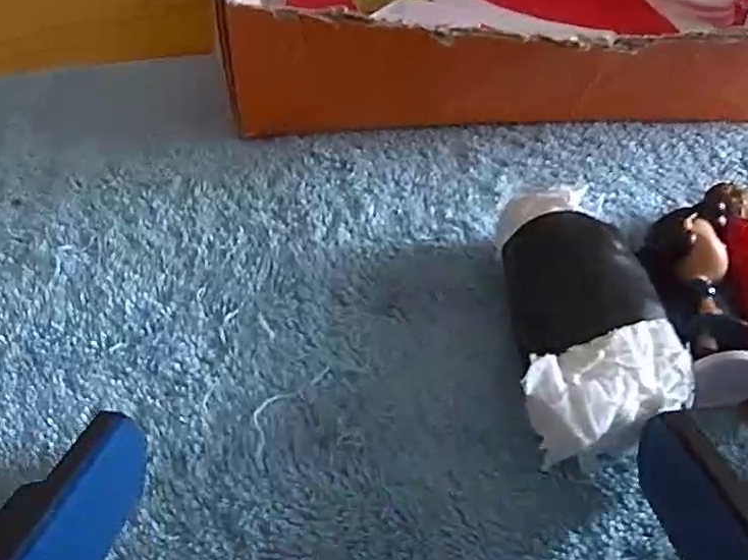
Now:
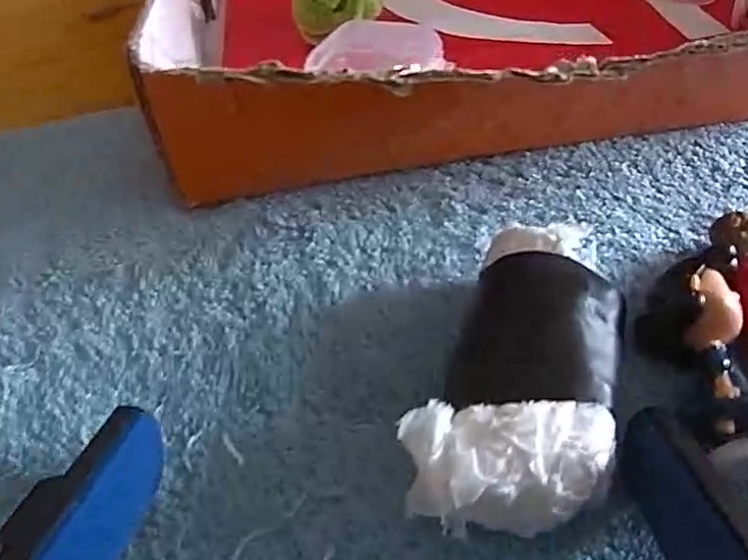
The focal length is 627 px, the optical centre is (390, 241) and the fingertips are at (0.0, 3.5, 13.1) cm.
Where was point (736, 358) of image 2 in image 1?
[720, 293]
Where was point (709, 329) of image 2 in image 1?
[697, 265]
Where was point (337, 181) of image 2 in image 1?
[380, 129]
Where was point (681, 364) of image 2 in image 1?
[670, 293]
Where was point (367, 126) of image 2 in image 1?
[412, 78]
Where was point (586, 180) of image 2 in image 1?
[597, 151]
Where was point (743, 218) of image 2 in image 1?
[734, 188]
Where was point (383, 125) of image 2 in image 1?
[426, 78]
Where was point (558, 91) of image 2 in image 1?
[577, 58]
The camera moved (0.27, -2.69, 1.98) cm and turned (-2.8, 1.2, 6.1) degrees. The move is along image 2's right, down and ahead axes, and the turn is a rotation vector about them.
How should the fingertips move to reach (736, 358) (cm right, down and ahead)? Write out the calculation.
Match in image 1: (720, 293)
Lens distortion: too large to triangulate
Depth ≈ 11.9 cm
Right of the camera ≈ 7.5 cm
Down from the camera ≈ 2.5 cm
Offset = (right, down, depth) - fingertips = (7.5, 2.5, 11.9) - (0.0, 3.5, 13.1) = (7.5, -1.0, -1.2) cm
Would the fingertips close on that exact spot? no
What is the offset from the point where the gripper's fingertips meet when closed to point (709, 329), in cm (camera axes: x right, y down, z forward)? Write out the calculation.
Match in image 1: (697, 265)
Lens distortion: too large to triangulate
Depth ≈ 11.7 cm
Right of the camera ≈ 6.6 cm
Down from the camera ≈ 1.8 cm
Offset = (right, down, depth) - fingertips = (6.6, 1.8, 11.7) - (0.0, 3.5, 13.1) = (6.6, -1.7, -1.4) cm
Would the fingertips close on that exact spot? no
